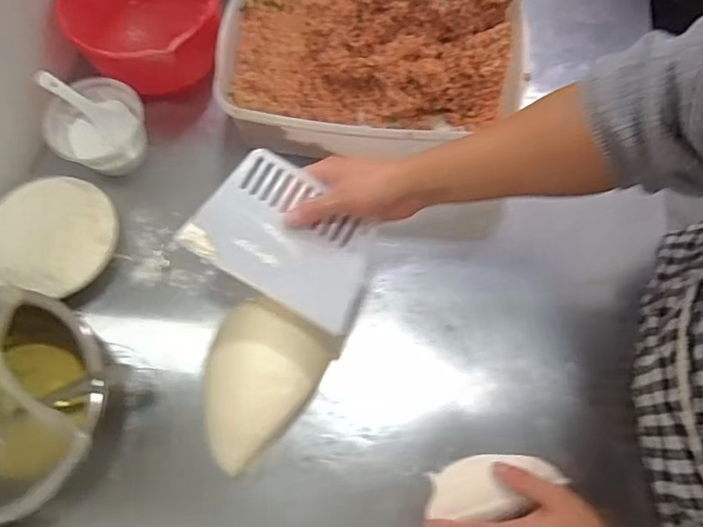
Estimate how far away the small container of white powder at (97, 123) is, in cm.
69.3
